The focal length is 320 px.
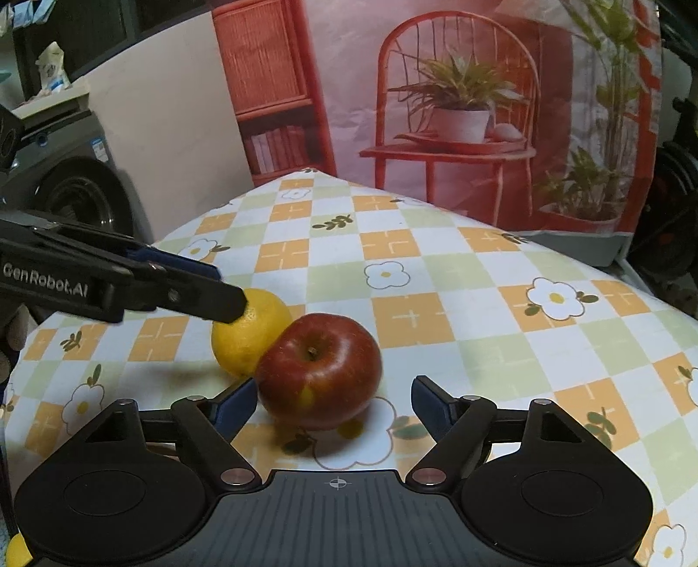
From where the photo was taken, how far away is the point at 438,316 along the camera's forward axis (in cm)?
24.2

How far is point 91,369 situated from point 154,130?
3.403ft

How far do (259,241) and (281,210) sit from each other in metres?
0.082

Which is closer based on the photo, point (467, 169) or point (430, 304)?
point (430, 304)

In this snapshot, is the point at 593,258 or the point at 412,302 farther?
the point at 593,258

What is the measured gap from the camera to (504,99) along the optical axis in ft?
1.908

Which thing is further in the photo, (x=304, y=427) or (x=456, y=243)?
(x=456, y=243)

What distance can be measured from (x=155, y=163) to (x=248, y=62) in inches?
25.30

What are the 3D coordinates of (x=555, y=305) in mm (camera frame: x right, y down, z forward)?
(187, 0, 229)

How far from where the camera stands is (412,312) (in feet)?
0.818

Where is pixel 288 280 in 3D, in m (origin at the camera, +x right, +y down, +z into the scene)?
(-0.043, -0.023, 0.302)

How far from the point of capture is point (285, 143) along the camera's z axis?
2.273ft

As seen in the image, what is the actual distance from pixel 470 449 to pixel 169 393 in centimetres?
22.1

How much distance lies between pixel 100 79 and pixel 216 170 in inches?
25.33

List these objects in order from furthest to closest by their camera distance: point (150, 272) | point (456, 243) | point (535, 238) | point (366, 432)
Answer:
point (535, 238), point (456, 243), point (366, 432), point (150, 272)

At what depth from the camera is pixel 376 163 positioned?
735 mm

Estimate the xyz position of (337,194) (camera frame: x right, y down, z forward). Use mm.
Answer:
(5, -158, 448)

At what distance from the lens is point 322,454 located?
6.82 inches

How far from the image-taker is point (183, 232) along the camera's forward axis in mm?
430

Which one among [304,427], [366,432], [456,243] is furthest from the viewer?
[456,243]

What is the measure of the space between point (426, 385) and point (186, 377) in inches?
7.41

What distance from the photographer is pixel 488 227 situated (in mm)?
338

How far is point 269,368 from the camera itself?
160mm
